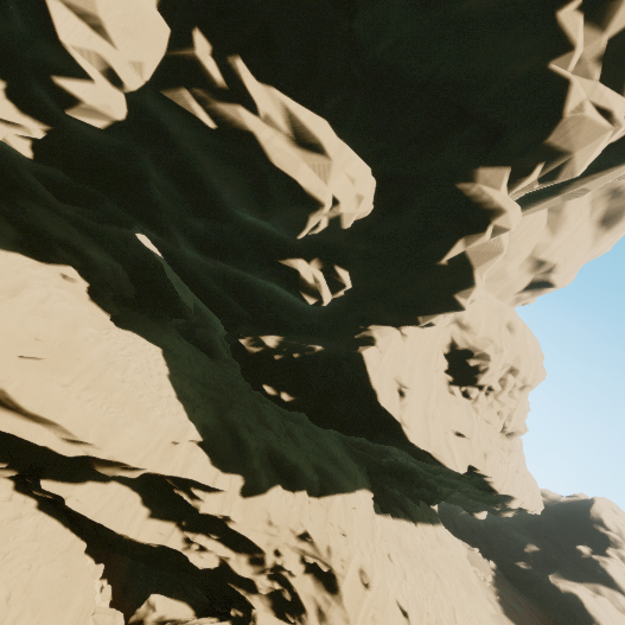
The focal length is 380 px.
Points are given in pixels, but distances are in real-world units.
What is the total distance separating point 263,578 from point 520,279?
26.5m

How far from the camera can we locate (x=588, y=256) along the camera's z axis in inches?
1267

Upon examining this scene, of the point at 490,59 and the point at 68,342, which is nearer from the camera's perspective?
the point at 68,342

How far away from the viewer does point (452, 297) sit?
17636 millimetres

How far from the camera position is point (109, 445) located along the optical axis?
10.7m

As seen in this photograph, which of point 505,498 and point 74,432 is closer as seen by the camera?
point 74,432

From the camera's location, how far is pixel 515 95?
43.3 ft

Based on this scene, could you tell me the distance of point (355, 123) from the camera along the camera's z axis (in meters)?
14.2

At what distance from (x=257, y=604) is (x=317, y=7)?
20.7 meters

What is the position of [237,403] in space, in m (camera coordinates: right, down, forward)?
(-3.81, 4.67, 18.76)

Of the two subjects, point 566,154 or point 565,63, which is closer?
point 565,63

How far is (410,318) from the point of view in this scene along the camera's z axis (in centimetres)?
1869

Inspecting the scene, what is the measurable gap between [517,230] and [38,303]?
25054mm

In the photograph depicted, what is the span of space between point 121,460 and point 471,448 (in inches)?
565

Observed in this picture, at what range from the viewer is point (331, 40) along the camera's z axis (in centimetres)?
1205

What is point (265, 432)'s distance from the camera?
18082mm

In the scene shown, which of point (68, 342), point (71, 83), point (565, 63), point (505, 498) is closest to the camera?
point (71, 83)

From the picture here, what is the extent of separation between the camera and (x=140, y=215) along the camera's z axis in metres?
15.8

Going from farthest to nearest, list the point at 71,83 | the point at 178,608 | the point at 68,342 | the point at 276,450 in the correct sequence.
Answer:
the point at 276,450
the point at 178,608
the point at 68,342
the point at 71,83

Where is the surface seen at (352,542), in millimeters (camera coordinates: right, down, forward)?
(1775, 10318, 16492)

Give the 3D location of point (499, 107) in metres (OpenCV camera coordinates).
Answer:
(6.19, -6.77, 13.47)

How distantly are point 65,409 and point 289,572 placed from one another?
10.7 meters

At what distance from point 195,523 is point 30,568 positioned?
5256 millimetres
